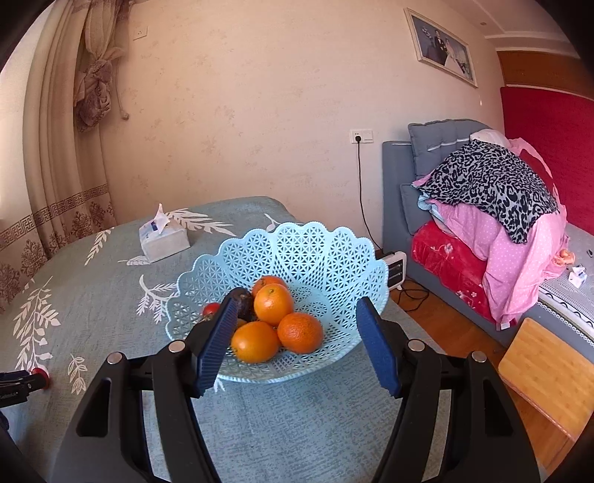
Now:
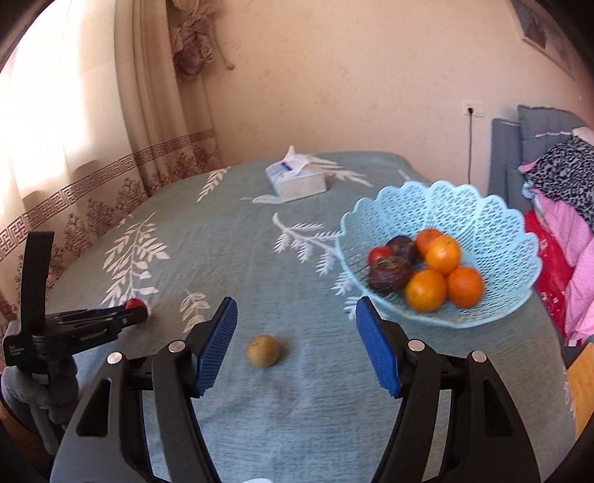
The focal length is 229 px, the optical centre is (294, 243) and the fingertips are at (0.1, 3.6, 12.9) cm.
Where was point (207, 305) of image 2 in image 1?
[85, 368]
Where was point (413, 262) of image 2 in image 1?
[247, 314]
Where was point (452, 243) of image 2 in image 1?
[277, 290]
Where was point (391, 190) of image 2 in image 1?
[233, 242]
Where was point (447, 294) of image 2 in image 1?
[280, 343]
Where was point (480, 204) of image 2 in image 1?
[328, 239]
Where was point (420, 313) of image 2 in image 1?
[251, 365]
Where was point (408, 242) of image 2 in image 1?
[241, 294]
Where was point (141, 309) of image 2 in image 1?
[40, 376]
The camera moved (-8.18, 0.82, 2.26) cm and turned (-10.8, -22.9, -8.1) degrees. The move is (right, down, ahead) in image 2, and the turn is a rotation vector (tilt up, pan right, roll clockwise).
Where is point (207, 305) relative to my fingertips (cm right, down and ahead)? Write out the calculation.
Match in image 1: (85, 368)
Lens distortion: too large to triangulate
Depth ≈ 23.8 cm
Right of the camera ≈ -9.7 cm
Down from the camera ≈ 6.9 cm
From the fingertips = (right, down, depth) - fingertips = (-9.7, 6.9, 23.8) - (0.1, 3.6, 12.9) = (-9.8, 3.3, 10.9) cm
Is that point where the fingertips would close? no
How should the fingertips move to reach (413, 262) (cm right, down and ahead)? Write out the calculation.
Match in image 1: (247, 314)
Lens distortion: too large to triangulate
Depth ≈ 21.1 cm
Right of the camera ≈ 12.2 cm
Down from the camera ≈ 1.9 cm
From the fingertips = (right, down, depth) - fingertips = (12.2, 1.9, 21.1) - (0.1, 3.6, 12.9) = (12.1, -1.7, 8.2) cm
Is that point where the fingertips would close? no
